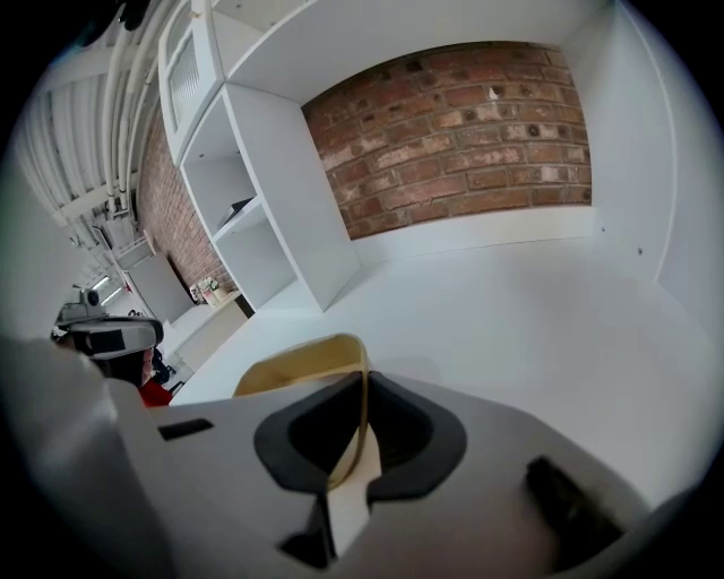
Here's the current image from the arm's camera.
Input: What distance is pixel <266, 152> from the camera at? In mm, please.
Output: 245 millimetres.
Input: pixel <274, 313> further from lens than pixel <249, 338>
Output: Yep.
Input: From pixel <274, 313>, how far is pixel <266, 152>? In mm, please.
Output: 390 millimetres.
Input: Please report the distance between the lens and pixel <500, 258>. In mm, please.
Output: 310 millimetres.
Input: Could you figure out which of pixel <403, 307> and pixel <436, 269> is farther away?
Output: Pixel <436, 269>.
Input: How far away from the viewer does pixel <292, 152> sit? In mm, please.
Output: 305 millimetres.
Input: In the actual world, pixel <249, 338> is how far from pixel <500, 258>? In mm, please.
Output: 620 millimetres.
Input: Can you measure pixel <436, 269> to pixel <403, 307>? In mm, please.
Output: 133 millimetres.
